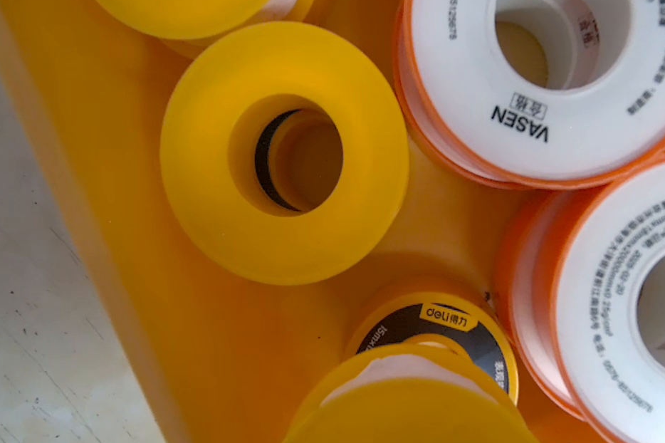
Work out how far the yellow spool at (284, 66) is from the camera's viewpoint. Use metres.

0.109 metres.

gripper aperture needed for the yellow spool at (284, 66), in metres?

0.056 metres.

